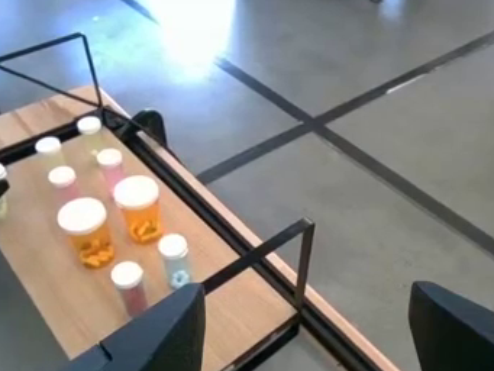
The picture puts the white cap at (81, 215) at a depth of 45.7 centimeters.
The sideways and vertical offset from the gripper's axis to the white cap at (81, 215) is 19.4 centimeters to the left and 9.2 centimeters down.
